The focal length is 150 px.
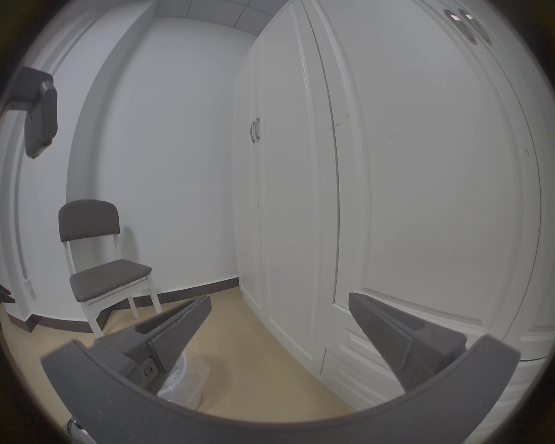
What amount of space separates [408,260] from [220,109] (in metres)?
1.490

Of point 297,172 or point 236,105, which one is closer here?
point 297,172

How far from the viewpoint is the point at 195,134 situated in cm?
96.2

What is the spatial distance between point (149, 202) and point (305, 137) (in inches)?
42.42

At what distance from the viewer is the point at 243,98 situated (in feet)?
2.377

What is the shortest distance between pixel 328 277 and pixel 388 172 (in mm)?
280

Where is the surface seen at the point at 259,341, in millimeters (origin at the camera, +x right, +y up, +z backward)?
(-95, -632, -666)

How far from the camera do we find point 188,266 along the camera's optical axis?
3.342 feet

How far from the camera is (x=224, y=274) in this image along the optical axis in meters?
1.185

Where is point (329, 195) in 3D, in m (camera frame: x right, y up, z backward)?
(0.123, 0.065, -0.342)

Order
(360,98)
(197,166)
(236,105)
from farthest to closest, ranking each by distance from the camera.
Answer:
1. (197,166)
2. (236,105)
3. (360,98)

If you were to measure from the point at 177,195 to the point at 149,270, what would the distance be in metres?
0.587

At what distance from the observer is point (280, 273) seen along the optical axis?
559 millimetres

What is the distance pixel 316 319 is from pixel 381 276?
267mm

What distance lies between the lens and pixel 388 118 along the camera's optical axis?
0.198 m

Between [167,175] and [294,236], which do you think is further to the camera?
[167,175]

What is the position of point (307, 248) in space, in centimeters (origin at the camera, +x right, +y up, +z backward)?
(8.7, -7.4, -42.2)

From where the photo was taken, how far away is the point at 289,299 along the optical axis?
0.525 metres

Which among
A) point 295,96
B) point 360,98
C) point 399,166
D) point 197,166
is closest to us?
point 399,166

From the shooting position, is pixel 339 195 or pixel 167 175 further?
pixel 167 175

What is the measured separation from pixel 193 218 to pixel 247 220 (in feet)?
1.752

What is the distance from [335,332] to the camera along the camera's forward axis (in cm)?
34.1

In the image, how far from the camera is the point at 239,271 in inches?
39.72
